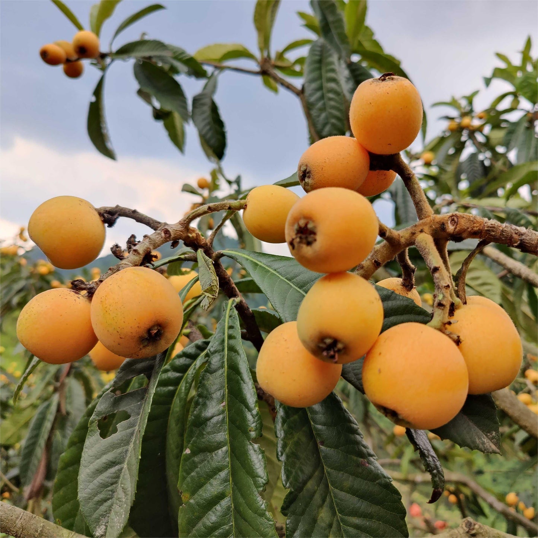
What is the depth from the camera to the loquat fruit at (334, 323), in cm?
16.5
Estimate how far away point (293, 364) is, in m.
0.183
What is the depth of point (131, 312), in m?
0.203
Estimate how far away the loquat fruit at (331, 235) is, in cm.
16.8
